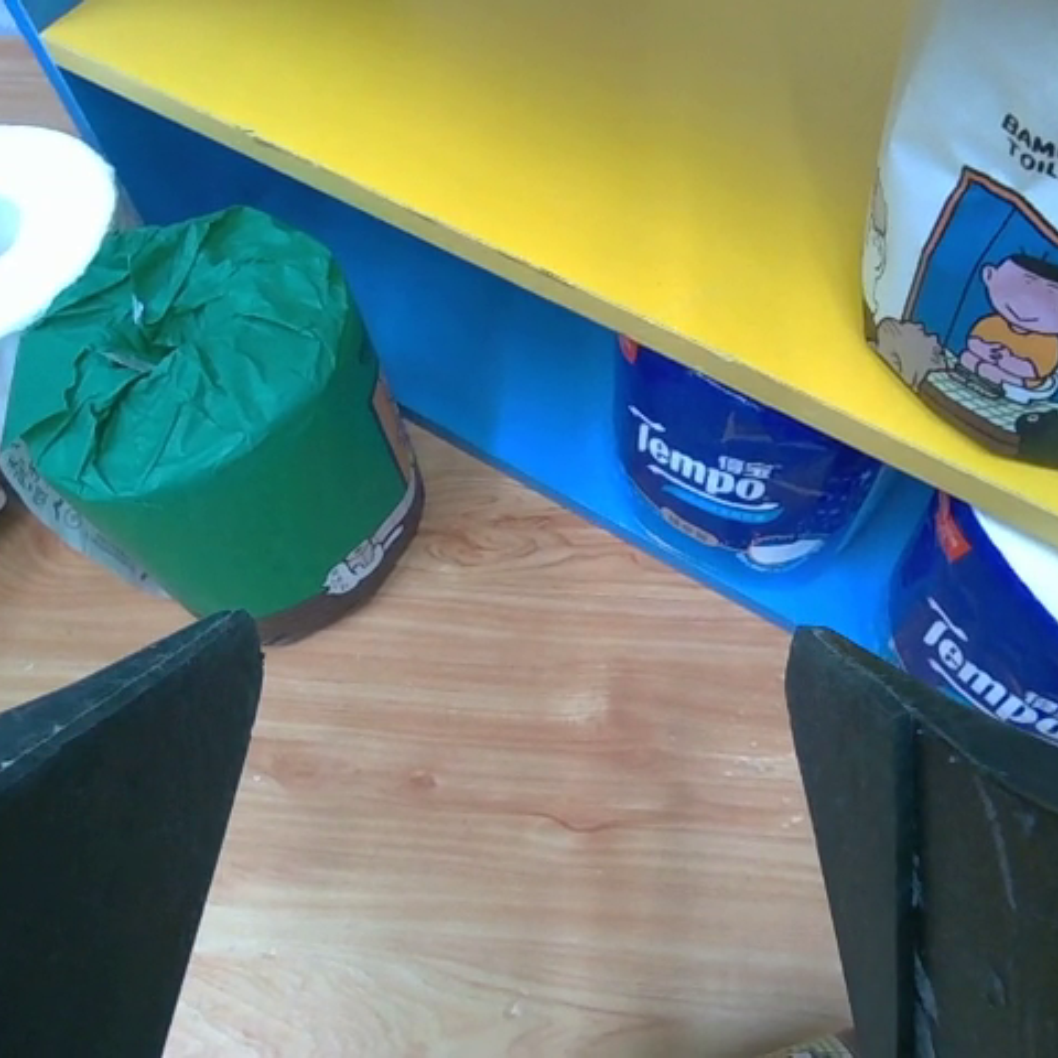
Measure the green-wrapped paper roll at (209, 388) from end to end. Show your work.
Real size ≈ 14.9 cm
Opposite edges: (83, 280), (400, 553)
Size in the image = √((400 − 83)² + (553 − 280)²) = 418 px
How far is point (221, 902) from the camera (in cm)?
33.5
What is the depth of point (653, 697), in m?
0.36
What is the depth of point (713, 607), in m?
0.38
